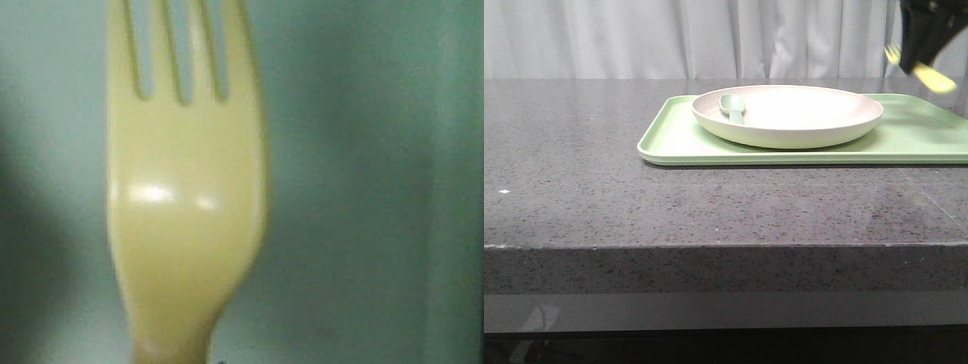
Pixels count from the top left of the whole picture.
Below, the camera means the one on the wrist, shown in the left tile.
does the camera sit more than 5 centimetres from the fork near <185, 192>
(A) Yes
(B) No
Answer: (A) Yes
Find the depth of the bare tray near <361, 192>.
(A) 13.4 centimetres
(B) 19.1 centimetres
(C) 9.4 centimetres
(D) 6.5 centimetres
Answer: (B) 19.1 centimetres
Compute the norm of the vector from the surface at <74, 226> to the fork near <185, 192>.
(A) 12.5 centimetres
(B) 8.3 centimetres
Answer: (B) 8.3 centimetres
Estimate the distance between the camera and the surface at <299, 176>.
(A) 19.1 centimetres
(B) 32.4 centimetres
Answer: (A) 19.1 centimetres
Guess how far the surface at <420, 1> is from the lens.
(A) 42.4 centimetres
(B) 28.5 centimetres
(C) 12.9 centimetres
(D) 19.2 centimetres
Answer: (D) 19.2 centimetres
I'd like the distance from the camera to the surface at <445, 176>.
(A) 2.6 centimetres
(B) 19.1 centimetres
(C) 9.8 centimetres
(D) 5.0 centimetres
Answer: (B) 19.1 centimetres
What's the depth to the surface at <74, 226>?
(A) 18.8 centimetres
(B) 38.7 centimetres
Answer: (A) 18.8 centimetres
